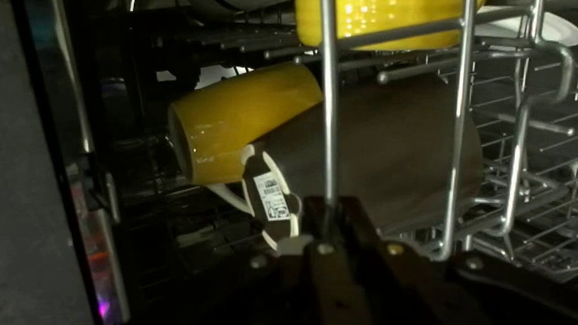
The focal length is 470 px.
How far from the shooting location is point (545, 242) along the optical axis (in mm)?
590

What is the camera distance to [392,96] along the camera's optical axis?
270 mm

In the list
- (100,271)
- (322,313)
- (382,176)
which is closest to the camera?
(322,313)

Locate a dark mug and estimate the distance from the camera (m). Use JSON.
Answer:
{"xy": [383, 153], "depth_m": 0.249}

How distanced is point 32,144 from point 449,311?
0.398 feet

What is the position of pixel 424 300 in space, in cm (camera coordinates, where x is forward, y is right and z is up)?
(9.8, 2.8, -2.9)

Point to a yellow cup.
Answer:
(237,120)

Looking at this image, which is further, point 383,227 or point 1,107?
point 383,227

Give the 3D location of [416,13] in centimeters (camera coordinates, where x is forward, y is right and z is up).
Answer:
(21.5, 5.6, 6.6)

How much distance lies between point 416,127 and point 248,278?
175 mm

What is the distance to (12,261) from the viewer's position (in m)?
0.140

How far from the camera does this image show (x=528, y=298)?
0.358 feet

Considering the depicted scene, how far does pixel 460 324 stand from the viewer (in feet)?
0.302

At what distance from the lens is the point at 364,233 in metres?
0.142

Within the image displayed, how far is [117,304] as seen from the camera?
22.0cm

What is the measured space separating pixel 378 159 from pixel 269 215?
65 mm

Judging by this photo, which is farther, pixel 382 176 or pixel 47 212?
pixel 382 176

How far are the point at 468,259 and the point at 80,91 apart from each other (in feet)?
0.522

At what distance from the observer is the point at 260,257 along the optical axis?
0.118 m
